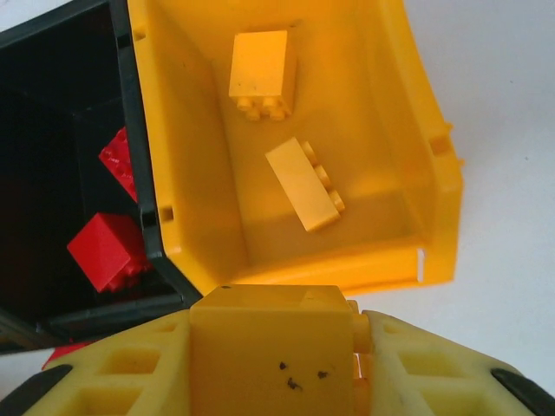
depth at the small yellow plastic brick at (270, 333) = 0.07 metres
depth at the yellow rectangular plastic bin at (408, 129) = 0.14 metres
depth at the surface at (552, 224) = 0.18 metres
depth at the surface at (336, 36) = 0.21 metres
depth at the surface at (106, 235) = 0.21 metres
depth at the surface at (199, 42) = 0.21 metres
